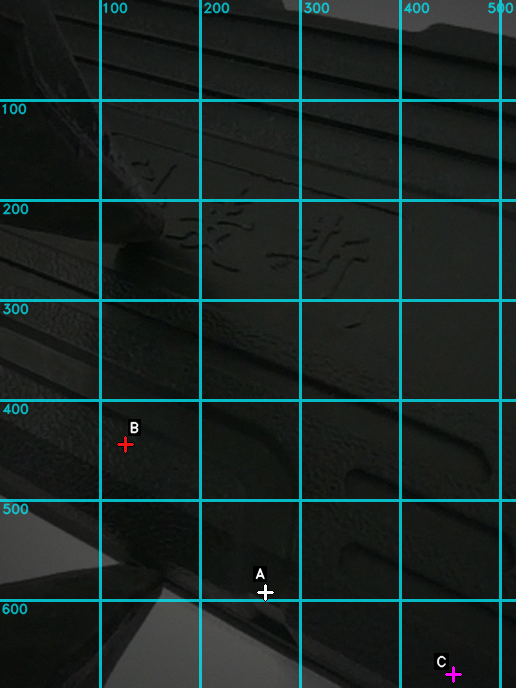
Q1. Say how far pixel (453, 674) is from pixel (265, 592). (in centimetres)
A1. 3.2 cm.

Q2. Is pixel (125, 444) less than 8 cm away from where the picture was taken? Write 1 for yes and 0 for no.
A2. 0

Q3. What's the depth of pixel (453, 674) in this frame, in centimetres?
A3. 10.1 cm.

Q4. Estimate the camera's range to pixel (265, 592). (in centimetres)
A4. 11.2 cm.

